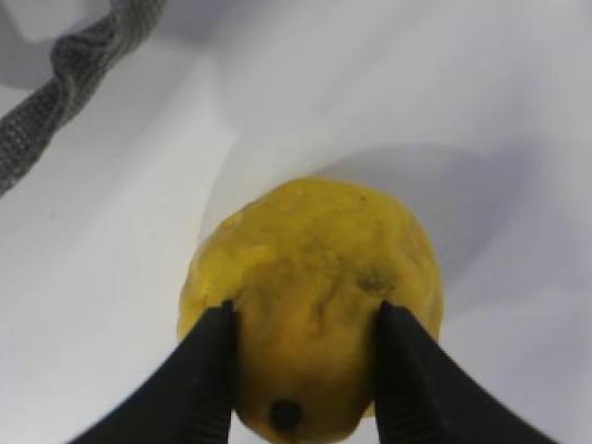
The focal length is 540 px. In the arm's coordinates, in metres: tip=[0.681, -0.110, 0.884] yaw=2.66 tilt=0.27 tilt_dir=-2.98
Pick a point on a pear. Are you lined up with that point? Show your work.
Pear: pixel (312, 300)
Where the gripper would land: (303, 343)
Offset right in the image ≈ 0.002 m
Offset up in the image ≈ 0.012 m
Image right, in the arm's axes = (cos(yaw), sin(yaw)) = (cos(2.66), sin(2.66)) = (-0.886, 0.463)
Image up, in the arm's axes = (-sin(yaw), cos(yaw)) = (-0.463, -0.886)
Move = offset right × image right + offset up × image up = 0.002 × (-0.886, 0.463) + 0.012 × (-0.463, -0.886) = (-0.007, -0.010) m
Target = tip + move = (0.681, -0.110) + (-0.007, -0.010) = (0.674, -0.120) m
Distance to move = √((-0.007)² + (-0.010)²) = 0.012 m
Lined up (within 0.02 m)? 0.012 < 0.02, so yes
